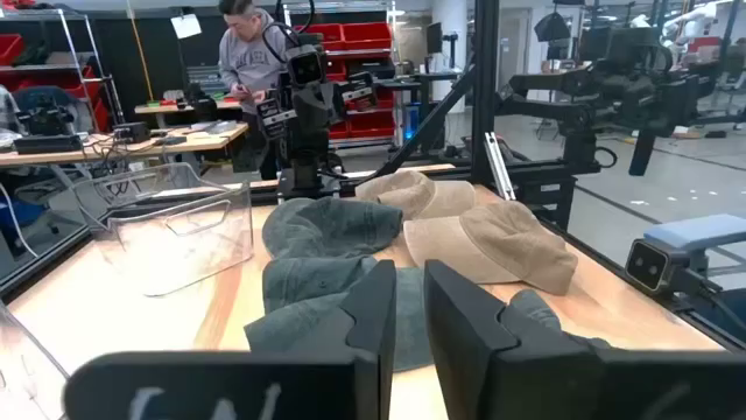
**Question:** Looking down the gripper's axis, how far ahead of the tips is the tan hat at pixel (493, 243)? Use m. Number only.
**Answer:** 0.313

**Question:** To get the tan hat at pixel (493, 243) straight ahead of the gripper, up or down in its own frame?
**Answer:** down

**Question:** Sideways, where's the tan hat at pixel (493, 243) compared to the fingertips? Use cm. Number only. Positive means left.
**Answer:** -12.8

